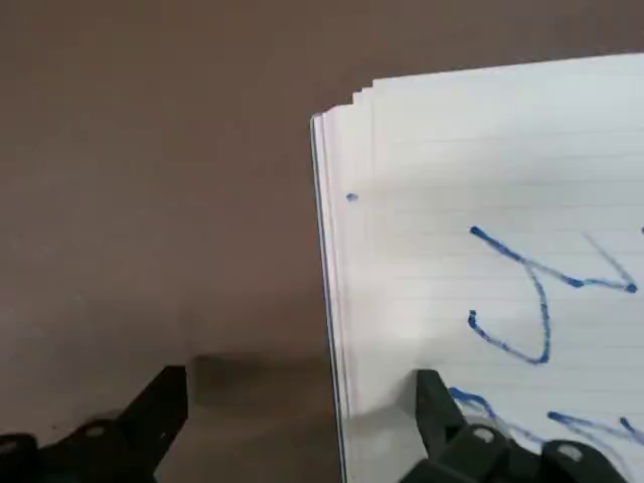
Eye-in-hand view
1. Is the separation between the surface at [230, 140] and the camera under 30 centimeters? (Y/N)
Y.
2. Can you tell how far the surface at [111, 365] is from the camera, in cm?
15.7 centimeters.
3. I'd like the distance from the camera to the surface at [532, 31]. (in cm)
14.0 centimeters.
